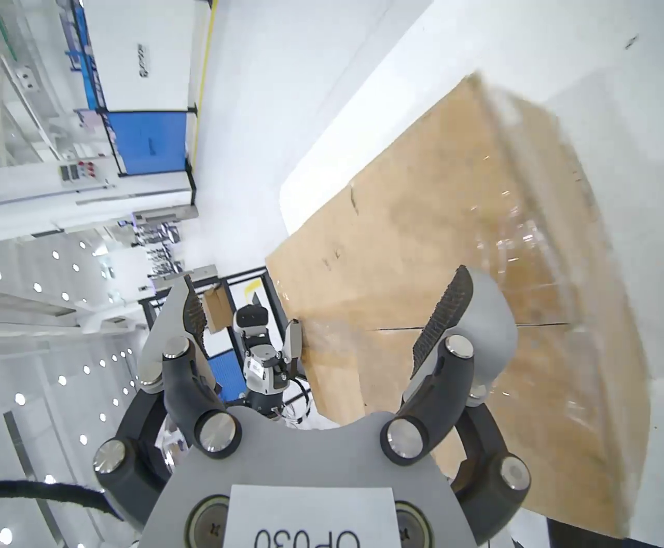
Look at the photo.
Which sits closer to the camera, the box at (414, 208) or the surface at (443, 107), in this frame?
the surface at (443, 107)

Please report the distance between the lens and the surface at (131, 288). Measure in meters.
4.643 meters

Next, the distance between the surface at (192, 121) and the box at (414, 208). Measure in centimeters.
410.5 centimeters

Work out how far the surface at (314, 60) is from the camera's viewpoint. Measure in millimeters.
1289 millimeters

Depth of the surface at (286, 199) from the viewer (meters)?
0.586 meters

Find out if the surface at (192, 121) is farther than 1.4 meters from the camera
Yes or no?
yes

